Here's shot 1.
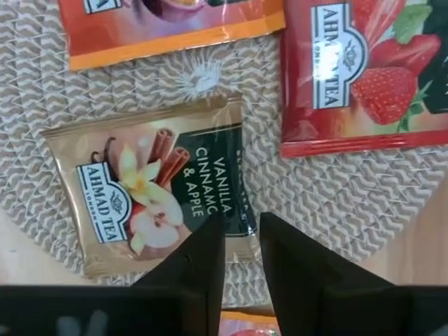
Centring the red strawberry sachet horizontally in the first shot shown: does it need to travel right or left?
Left
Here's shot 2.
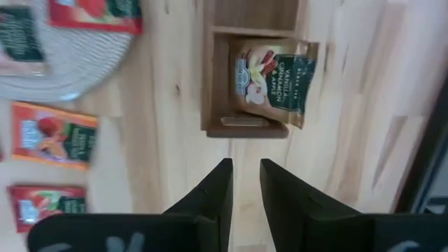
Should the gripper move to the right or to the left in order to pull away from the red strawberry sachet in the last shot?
Right
